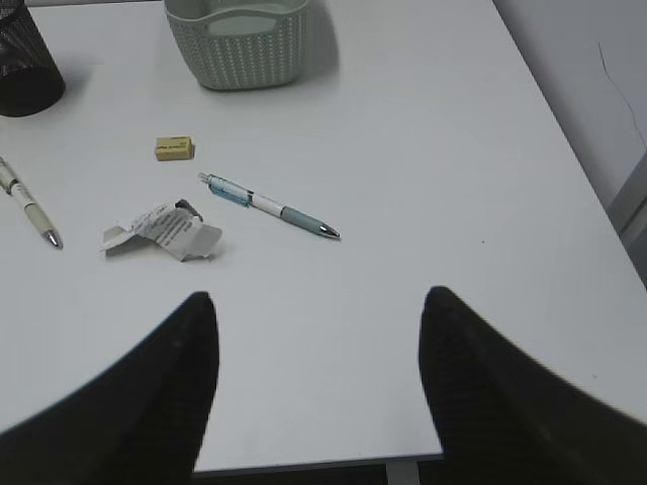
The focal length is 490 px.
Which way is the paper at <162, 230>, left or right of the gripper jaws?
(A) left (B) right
A
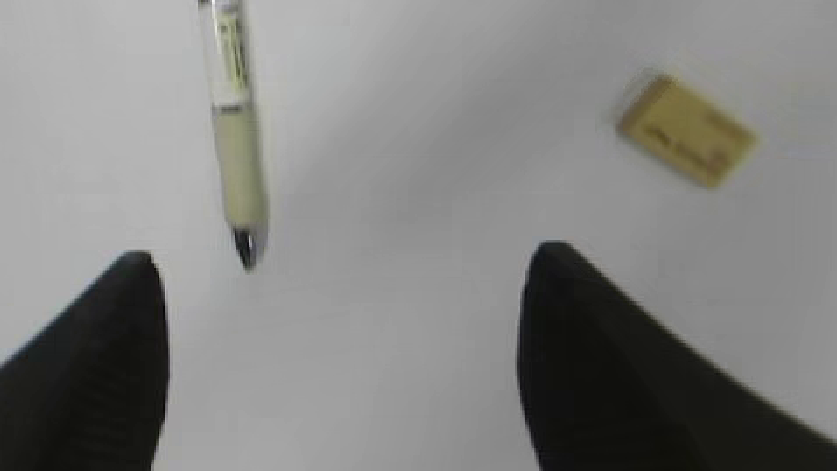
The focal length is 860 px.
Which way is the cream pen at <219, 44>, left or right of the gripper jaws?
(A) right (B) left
B
